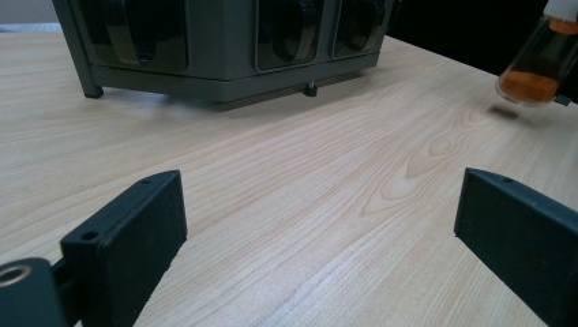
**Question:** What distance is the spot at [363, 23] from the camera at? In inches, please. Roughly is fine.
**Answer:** roughly 14 in

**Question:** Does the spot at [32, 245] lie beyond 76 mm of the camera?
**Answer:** yes

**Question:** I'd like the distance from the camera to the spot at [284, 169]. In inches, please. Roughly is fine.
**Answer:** roughly 10 in

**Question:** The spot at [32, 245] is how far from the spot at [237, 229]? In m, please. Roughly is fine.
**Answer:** roughly 0.12 m

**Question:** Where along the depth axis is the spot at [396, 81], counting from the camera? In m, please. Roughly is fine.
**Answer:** roughly 0.46 m

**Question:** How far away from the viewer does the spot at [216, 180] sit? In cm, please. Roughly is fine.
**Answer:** roughly 23 cm

